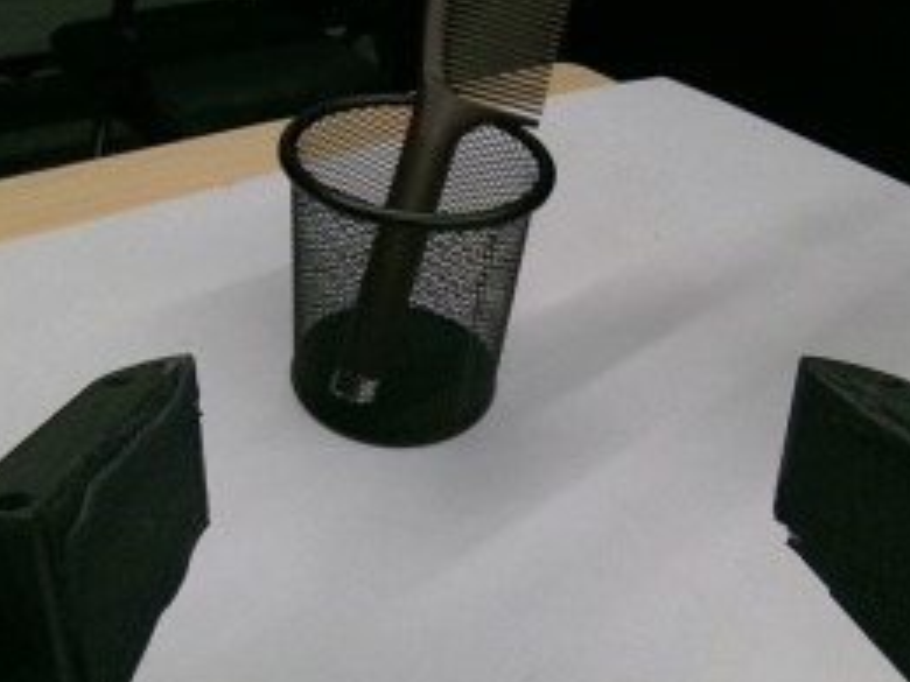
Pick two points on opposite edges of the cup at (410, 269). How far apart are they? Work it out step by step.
True size: about 7.4 cm
Edge pixels: (295, 269), (516, 269)
Apparent size = 516 - 295 = 221 px
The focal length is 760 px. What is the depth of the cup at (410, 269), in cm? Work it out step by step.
Depth = focal length * true size / apparent size = 760 * 7.4 / 221 = 25.4 cm
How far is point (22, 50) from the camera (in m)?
1.458
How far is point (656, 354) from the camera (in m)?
0.345
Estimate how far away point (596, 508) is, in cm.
27.4
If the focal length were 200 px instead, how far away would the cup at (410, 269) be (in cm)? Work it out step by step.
Depth = focal length * true size / apparent size = 200 * 7.4 / 221 = 6.7 cm
